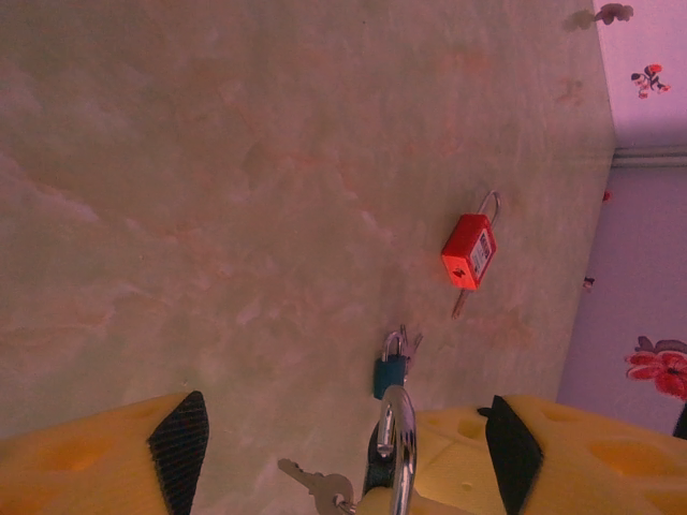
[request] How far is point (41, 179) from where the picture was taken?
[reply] 13 cm
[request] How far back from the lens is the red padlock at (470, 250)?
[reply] 31 cm
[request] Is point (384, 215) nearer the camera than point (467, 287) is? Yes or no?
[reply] yes
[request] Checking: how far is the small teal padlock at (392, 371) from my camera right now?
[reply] 27 cm
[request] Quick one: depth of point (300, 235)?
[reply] 21 cm
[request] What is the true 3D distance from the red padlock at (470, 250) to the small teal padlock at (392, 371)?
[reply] 11 cm
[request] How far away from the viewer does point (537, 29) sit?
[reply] 41 cm
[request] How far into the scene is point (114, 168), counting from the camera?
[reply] 14 cm
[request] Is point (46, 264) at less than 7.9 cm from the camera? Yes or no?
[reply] no
